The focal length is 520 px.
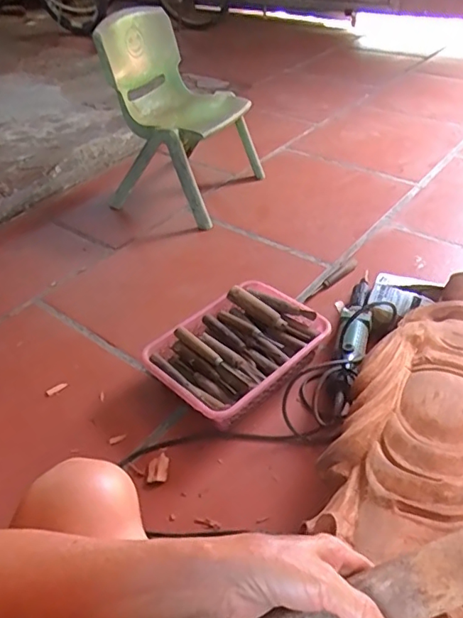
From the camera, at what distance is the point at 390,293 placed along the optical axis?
1.051 meters

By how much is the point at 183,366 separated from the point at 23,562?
656mm

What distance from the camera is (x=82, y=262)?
135.6 centimetres

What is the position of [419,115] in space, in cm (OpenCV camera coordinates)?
(73.3, -75.5, 197.2)

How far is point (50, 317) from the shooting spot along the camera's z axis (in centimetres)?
118.8

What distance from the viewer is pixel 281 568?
0.338 m

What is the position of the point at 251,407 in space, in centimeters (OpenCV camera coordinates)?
(3.7, 17.9, 96.0)

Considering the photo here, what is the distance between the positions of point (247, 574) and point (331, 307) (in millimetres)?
871

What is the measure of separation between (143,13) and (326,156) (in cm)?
72.1

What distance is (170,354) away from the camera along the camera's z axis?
1018 mm

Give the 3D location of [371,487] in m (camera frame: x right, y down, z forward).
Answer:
(0.174, 0.222, 0.653)

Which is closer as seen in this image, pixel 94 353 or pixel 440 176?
pixel 94 353

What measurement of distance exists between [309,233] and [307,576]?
117.1cm

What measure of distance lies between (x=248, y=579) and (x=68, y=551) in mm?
122

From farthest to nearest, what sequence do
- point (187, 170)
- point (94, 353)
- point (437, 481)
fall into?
1. point (187, 170)
2. point (94, 353)
3. point (437, 481)

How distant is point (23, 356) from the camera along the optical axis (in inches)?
43.59

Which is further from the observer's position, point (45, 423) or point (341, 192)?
point (341, 192)

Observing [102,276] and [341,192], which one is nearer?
[102,276]

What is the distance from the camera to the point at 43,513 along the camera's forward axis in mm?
408

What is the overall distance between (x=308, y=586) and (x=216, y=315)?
2.356 feet

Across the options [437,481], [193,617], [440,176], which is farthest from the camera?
[440,176]

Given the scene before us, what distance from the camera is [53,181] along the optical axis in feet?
5.315

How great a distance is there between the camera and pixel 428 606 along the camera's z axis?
355mm
